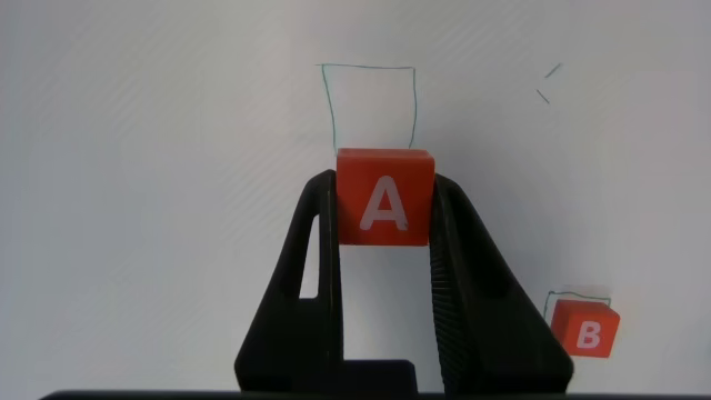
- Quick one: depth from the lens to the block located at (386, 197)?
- 108 millimeters
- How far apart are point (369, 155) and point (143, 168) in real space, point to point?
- 152 millimeters
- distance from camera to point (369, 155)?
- 109 millimeters
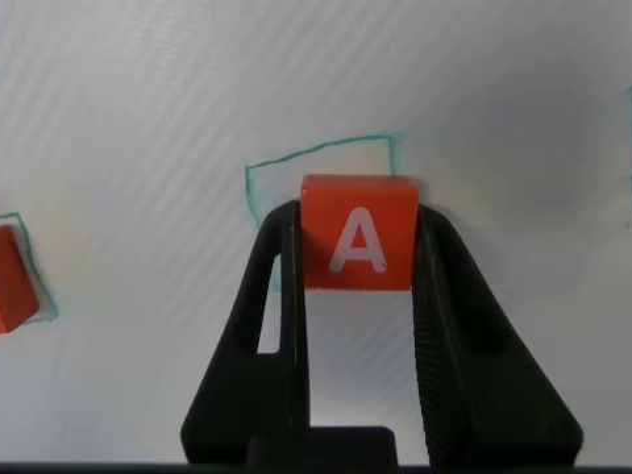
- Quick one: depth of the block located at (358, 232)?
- 109 millimeters
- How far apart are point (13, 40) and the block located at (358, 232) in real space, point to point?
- 103 millimeters
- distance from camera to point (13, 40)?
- 110 millimeters
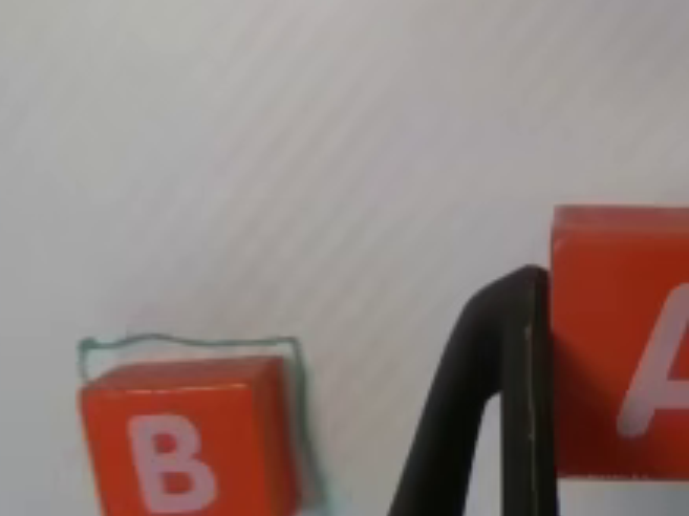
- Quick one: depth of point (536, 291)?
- 111 millimeters
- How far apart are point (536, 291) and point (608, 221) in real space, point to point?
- 11 millimeters
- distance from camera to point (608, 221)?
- 109 millimeters
